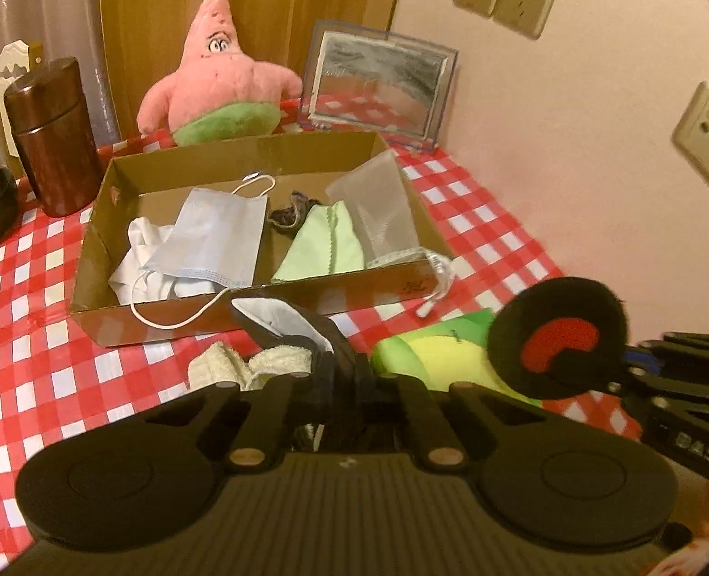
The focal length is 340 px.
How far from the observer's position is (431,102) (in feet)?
1.479

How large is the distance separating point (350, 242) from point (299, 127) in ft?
0.912

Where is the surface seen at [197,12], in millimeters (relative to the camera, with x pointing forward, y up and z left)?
(330, 401, 229)

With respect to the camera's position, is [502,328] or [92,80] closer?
[502,328]

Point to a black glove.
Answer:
(302, 341)

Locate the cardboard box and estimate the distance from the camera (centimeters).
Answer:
[193, 317], 23.8 centimeters

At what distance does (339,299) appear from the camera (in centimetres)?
29.4

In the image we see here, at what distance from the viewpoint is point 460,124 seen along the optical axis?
0.490 metres

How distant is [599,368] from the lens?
134mm

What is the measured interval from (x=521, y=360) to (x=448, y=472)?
0.140 m

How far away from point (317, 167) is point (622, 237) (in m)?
0.408

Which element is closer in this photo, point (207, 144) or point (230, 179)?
point (207, 144)

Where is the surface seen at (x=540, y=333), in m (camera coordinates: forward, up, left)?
(0.162, -0.025, -0.100)

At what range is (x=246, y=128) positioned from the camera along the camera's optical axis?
1.257 ft

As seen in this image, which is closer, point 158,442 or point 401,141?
point 158,442

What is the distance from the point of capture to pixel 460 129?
494 mm

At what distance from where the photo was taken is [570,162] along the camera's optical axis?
351 millimetres

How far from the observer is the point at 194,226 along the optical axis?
0.992 feet

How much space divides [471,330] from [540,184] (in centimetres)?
30.2
